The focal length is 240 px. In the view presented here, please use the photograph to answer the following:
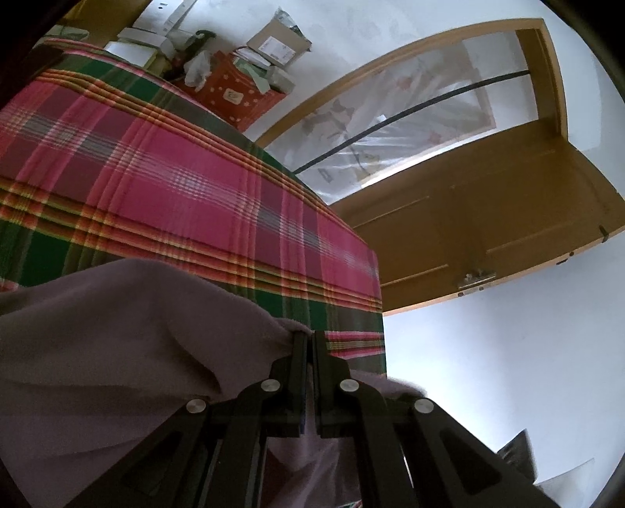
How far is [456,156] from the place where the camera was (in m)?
1.21

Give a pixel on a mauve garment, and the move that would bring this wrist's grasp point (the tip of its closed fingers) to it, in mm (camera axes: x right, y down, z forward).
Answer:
(117, 352), offset (-117, 13, -25)

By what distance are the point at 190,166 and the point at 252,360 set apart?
0.619ft

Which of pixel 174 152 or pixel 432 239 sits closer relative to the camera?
pixel 174 152

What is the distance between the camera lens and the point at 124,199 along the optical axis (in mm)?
139

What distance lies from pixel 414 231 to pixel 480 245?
0.38 m

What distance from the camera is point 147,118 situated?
16.1 centimetres

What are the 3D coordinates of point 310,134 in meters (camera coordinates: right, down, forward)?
(0.005, -0.891, 1.353)

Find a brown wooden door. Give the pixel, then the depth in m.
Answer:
(488, 219), 0.868 m

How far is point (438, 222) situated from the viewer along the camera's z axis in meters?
1.07

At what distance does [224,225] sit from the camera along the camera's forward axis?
21.6cm

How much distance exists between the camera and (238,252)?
22.3 cm

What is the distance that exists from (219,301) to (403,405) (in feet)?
0.37

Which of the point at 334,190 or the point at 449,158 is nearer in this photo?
the point at 449,158

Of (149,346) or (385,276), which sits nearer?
(149,346)

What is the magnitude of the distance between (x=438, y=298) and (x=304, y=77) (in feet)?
3.67

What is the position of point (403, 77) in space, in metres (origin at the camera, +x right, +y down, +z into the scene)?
(0.522, -1.090, 0.924)

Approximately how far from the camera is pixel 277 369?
0.09 m

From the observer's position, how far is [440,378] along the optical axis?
3.329 ft
